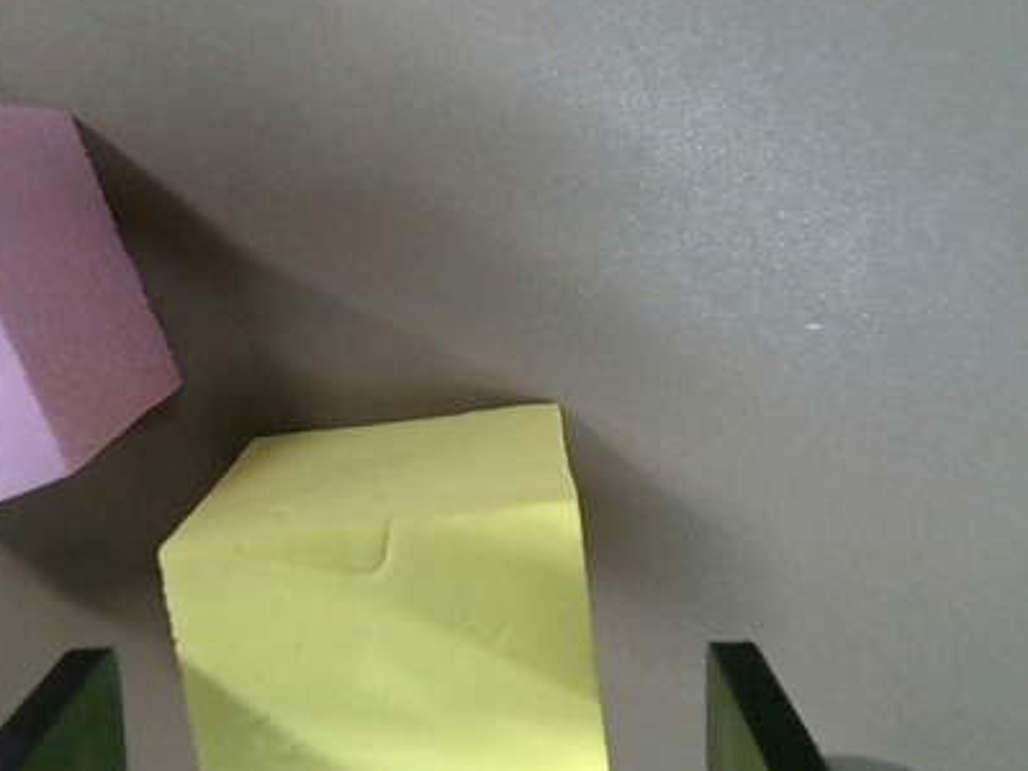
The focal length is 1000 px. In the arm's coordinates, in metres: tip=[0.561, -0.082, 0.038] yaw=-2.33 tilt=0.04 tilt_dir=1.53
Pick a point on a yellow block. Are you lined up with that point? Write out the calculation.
Yellow block: pixel (381, 594)
Going straight down, the gripper lands at: (416, 659)
Offset right in the picture: about -0.003 m
Offset up in the picture: about 0.019 m
Picture right, in the arm's axes = (cos(yaw), sin(yaw)) = (cos(-2.33), sin(-2.33)) = (-0.688, -0.725)
Picture up, in the arm's axes = (-sin(yaw), cos(yaw)) = (0.725, -0.688)
Move = offset right * picture right + offset up * picture up = -0.003 * (-0.688, -0.725) + 0.019 * (0.725, -0.688) = (0.016, -0.011) m
Goal = tip + move = (0.561, -0.082) + (0.016, -0.011) = (0.577, -0.093) m
Length of the move = sqrt(0.016^2 + (-0.011)^2) = 0.019 m
Lined up (within 0.02 m)? 0.019 < 0.02, so yes
